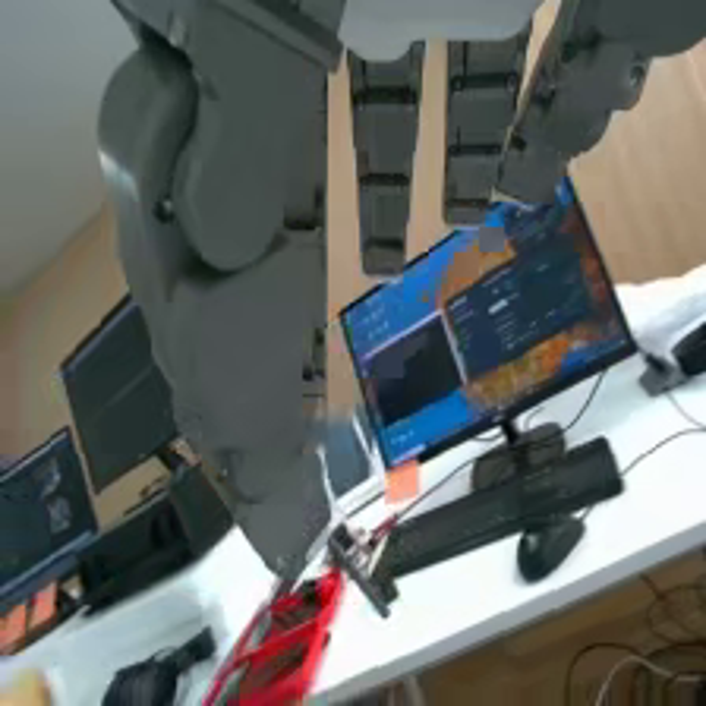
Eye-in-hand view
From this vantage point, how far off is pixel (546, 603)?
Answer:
Approximately 52.9 cm
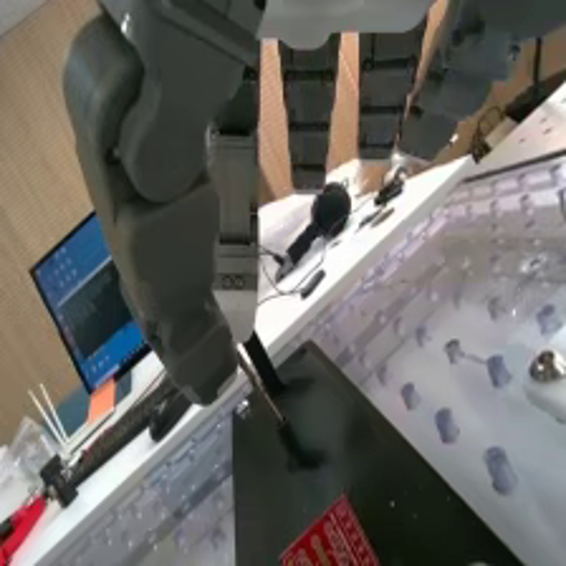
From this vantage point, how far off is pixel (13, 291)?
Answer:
Approximately 244.3 cm
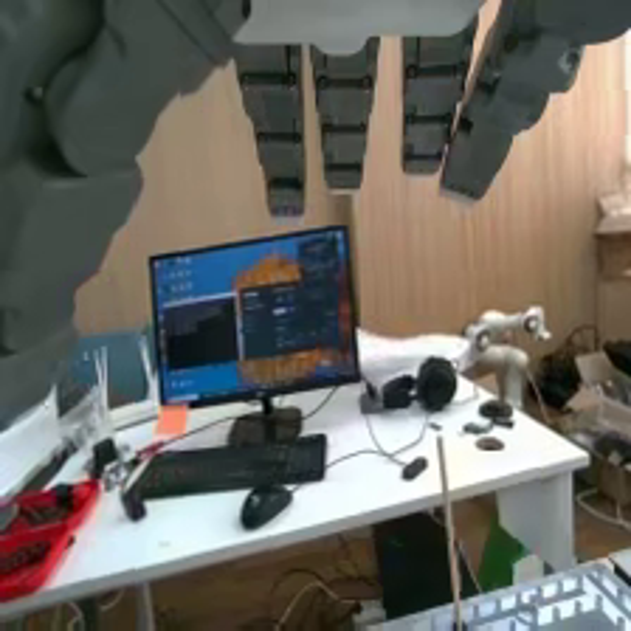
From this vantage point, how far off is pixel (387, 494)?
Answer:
Approximately 73.5 cm
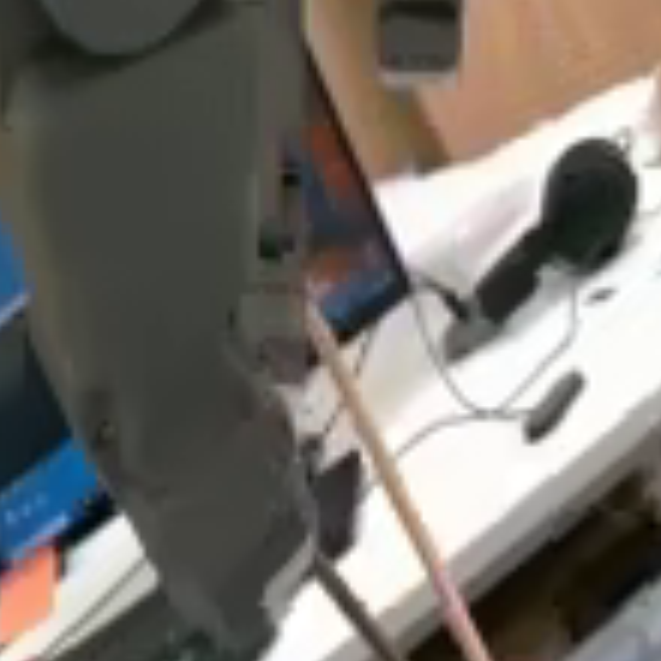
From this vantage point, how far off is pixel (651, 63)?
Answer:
Approximately 244.0 cm
